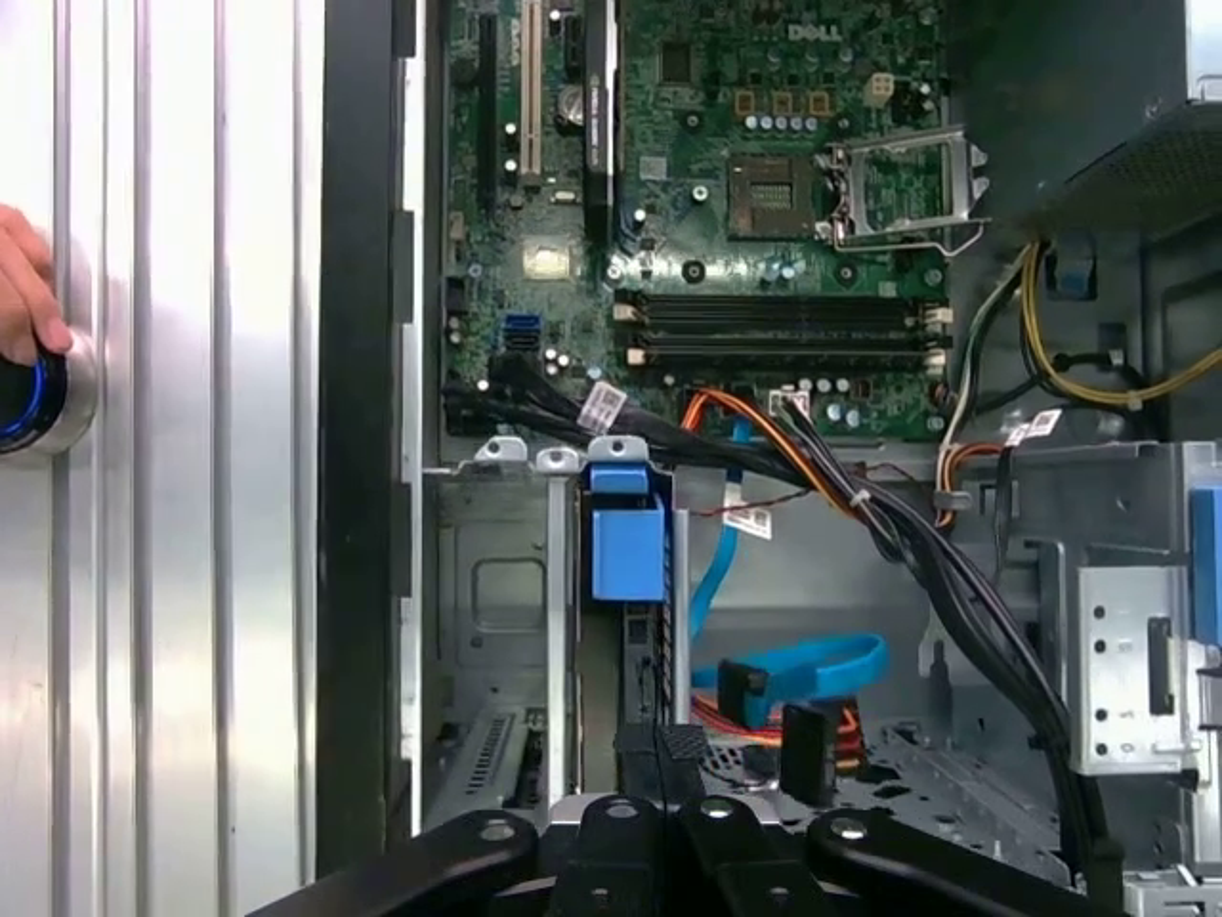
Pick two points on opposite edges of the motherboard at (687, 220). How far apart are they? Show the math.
Real span: about 22.3 cm
Edge pixels: (447, 220), (921, 220)
Apparent span = 921 - 447 = 474 px
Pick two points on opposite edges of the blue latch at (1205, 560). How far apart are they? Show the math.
Real span: about 4.5 cm
Edge pixels: (1205, 488), (1205, 642)
Apparent span = 642 - 488 = 154 px
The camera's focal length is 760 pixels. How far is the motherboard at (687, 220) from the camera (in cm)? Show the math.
Distance = focal length * real span / apparent span = 760 * 22.3 / 474 = 35.8 cm
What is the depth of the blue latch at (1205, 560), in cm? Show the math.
Distance = focal length * real span / apparent span = 760 * 4.5 / 154 = 22.2 cm
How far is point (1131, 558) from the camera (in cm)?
24.3
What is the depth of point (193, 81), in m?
0.383
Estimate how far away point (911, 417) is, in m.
0.368
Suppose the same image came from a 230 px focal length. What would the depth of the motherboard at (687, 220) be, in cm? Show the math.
Distance = focal length * real span / apparent span = 230 * 22.3 / 474 = 10.8 cm
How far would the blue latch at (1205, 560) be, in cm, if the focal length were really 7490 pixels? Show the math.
Distance = focal length * real span / apparent span = 7490 * 4.5 / 154 = 218.9 cm
